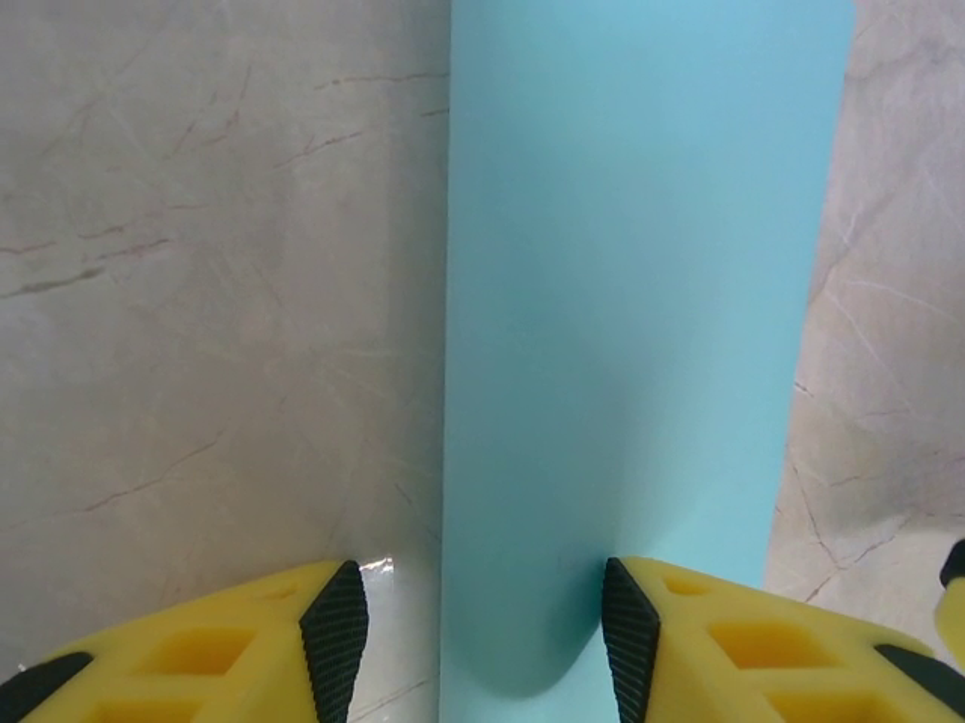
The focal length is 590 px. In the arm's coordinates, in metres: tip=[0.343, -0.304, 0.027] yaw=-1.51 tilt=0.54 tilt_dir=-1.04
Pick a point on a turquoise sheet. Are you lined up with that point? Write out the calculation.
Turquoise sheet: at (641, 151)
Where the gripper would land: (459, 566)
Offset right in the picture ≈ 0.031 m
Offset up in the picture ≈ 0.067 m
Picture right, in the arm's axes = (cos(yaw), sin(yaw)) = (cos(-1.51), sin(-1.51)) = (0.061, -0.998)
Picture up, in the arm's axes = (-sin(yaw), cos(yaw)) = (0.998, 0.061)
Move = offset right × picture right + offset up × picture up = 0.031 × (0.061, -0.998) + 0.067 × (0.998, 0.061) = (0.069, -0.027) m
Target = tip + move = (0.343, -0.304) + (0.069, -0.027) = (0.412, -0.331) m
Length of the move = √(0.069² + (-0.027)²) = 0.074 m
Lined up (within 0.02 m)? 0.074 ≥ 0.02, so no
